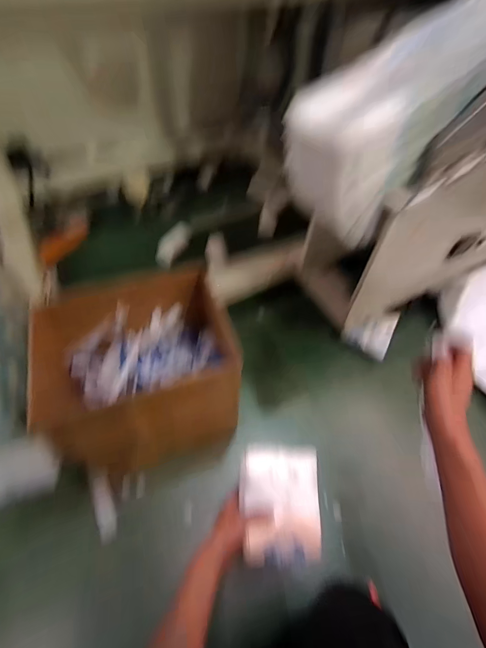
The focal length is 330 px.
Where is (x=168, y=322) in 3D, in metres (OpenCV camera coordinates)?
(-0.175, -0.004, 0.770)

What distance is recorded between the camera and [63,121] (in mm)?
1213

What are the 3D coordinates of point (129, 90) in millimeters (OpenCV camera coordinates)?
(-434, -894, 1246)

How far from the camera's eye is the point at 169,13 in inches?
43.80

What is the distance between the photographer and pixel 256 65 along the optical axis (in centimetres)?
109.1

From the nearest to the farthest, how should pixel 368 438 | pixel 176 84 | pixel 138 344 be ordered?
pixel 138 344 → pixel 368 438 → pixel 176 84

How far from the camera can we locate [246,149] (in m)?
1.466

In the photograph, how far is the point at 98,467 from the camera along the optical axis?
2.561 ft

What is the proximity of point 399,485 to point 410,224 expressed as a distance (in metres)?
0.682

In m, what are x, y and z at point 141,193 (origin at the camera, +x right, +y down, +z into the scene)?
(-0.429, -0.552, 1.381)

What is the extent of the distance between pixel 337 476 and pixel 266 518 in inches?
14.17

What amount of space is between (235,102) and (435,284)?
3.540 feet

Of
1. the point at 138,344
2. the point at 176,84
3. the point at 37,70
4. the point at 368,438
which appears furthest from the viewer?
the point at 176,84

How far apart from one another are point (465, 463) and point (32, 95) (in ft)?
5.117

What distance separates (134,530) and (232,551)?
1.138 ft

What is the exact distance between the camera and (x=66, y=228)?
131.3 cm

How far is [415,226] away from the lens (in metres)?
0.868

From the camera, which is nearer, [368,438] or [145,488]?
[145,488]

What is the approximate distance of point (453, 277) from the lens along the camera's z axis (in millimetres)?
1152

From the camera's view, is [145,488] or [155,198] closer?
[145,488]

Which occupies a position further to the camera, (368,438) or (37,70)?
(37,70)

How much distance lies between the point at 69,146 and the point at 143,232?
406 millimetres

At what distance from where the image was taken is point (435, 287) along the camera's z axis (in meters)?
1.178
